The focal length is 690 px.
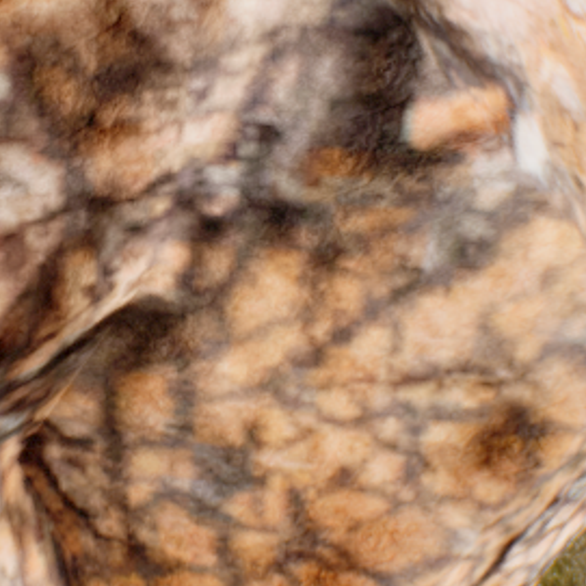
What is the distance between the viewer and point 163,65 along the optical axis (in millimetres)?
2525

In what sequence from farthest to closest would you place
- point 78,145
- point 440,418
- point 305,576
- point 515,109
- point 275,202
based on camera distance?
point 305,576, point 440,418, point 515,109, point 275,202, point 78,145

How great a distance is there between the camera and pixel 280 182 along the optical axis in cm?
314

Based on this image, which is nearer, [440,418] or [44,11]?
[44,11]

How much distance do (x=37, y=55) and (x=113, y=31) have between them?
289 millimetres

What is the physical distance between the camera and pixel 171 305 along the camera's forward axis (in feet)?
11.2

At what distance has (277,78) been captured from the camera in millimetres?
2851

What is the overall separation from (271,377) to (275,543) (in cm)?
106

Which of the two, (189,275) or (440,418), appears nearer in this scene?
(189,275)

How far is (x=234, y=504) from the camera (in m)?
4.06

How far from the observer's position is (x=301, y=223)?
328 cm

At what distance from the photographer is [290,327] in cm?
358

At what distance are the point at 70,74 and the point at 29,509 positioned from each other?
2.75 meters

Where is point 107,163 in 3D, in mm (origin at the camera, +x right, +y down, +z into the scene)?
(-757, -526, 2695)

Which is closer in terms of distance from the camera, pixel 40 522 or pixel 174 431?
pixel 174 431

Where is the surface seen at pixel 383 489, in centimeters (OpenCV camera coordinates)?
(44, 101, 412)

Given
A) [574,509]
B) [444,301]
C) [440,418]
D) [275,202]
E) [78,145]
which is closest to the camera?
[78,145]

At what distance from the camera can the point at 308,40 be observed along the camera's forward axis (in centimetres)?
277

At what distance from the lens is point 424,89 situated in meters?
2.98

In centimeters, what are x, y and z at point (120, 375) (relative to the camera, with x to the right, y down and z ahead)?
(-92, 42, 365)

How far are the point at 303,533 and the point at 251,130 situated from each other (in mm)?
2332

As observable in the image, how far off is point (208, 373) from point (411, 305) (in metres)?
1.06

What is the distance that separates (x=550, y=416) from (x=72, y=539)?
2.72 m
